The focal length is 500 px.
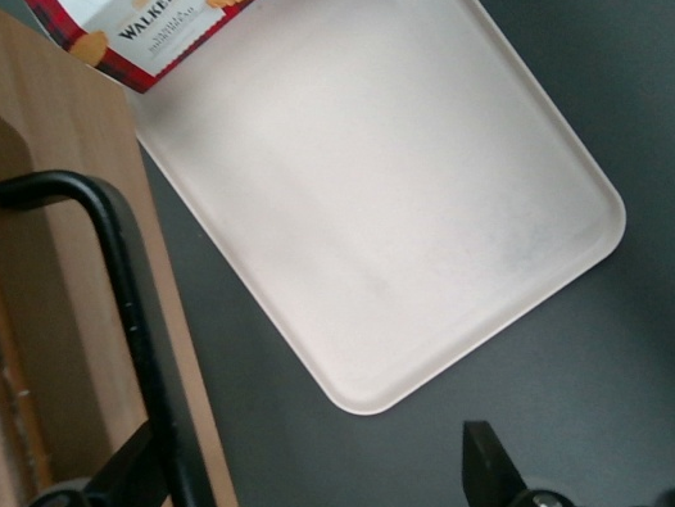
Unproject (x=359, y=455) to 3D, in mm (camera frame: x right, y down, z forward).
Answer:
(18, 165, 401)

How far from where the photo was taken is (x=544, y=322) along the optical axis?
380 millimetres

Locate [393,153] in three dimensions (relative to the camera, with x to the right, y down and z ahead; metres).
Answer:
(0.043, -0.077, 0.382)

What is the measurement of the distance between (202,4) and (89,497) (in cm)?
33.7

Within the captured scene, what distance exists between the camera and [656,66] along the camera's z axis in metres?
0.361

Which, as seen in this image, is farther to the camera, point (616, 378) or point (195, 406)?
point (616, 378)

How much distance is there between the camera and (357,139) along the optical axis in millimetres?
384

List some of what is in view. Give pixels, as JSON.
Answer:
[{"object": "black wire handle", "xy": [126, 298]}]

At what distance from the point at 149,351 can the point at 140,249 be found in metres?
0.028

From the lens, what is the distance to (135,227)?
0.457 feet

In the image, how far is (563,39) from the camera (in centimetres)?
36.6

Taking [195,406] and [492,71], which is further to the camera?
[492,71]

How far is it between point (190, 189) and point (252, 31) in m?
0.132

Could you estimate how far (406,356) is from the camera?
39.1 centimetres

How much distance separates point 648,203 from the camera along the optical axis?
0.368 metres

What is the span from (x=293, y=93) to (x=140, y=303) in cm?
29.3

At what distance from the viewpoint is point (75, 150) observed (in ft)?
0.637

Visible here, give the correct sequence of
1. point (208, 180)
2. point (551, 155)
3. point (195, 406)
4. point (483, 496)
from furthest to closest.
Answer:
1. point (208, 180)
2. point (551, 155)
3. point (195, 406)
4. point (483, 496)
